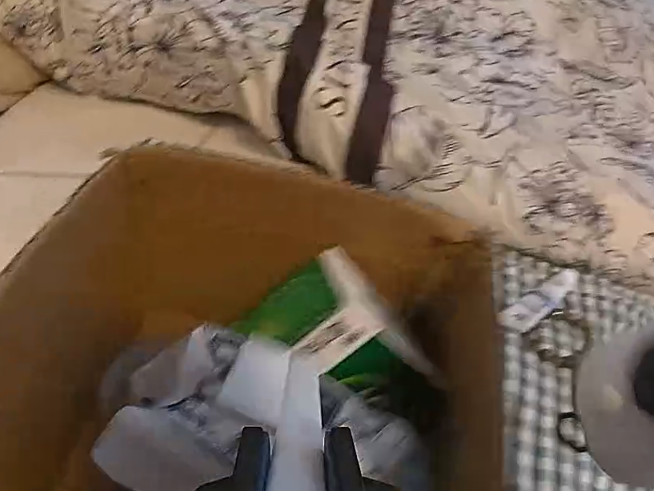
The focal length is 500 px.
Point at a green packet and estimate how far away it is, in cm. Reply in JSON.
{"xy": [327, 309], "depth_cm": 25.4}
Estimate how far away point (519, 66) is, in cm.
55.6
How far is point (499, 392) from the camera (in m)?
0.196
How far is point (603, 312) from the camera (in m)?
0.427
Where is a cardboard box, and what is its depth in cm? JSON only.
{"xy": [172, 241], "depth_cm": 31.5}
